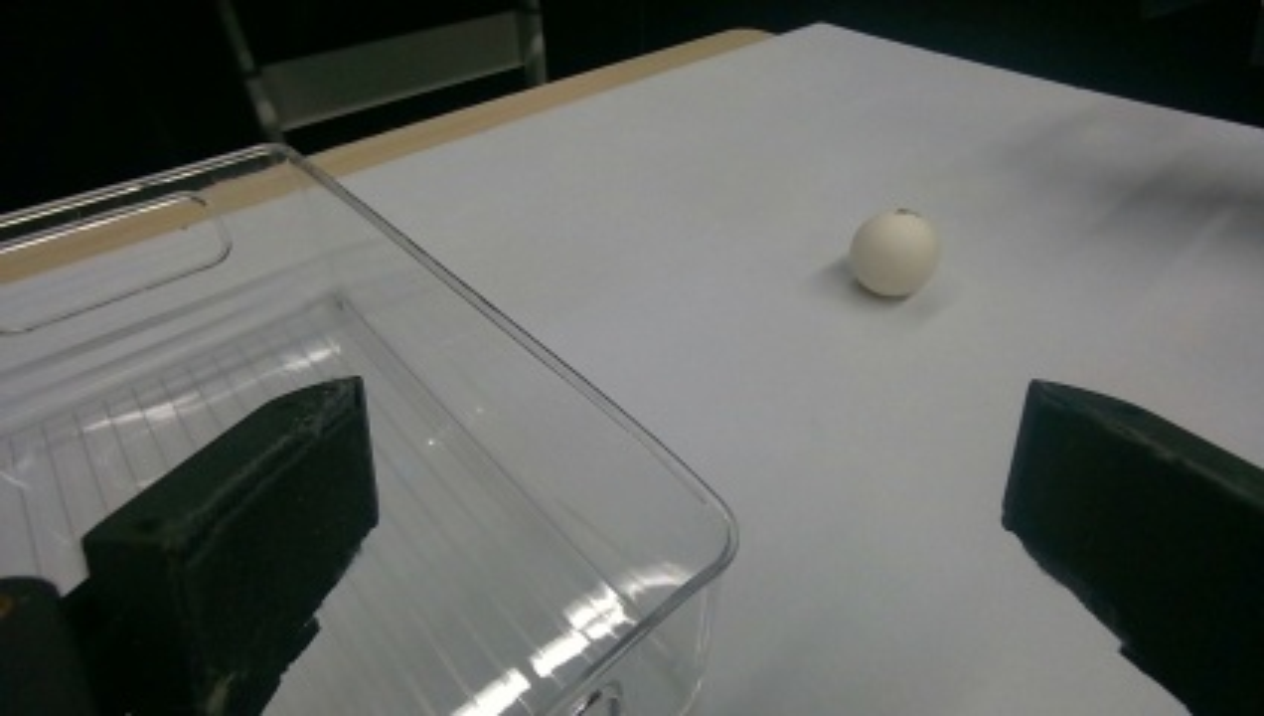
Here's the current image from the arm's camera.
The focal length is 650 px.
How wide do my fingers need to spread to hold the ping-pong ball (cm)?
4.0 centimeters

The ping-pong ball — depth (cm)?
29.1 centimeters

